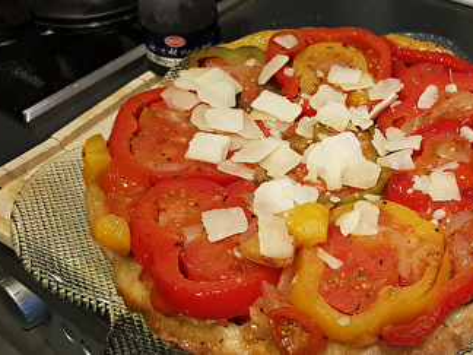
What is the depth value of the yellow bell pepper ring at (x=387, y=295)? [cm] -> It's roughly 32.8 cm from the lens.
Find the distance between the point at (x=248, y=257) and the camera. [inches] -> 13.2 in or so.
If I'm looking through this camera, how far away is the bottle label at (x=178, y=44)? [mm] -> The depth is 531 mm.
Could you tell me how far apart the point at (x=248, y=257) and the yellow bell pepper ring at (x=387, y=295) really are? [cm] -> That's roughly 6.8 cm.
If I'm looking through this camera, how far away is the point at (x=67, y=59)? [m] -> The camera is 0.580 m from the point at (x=67, y=59).
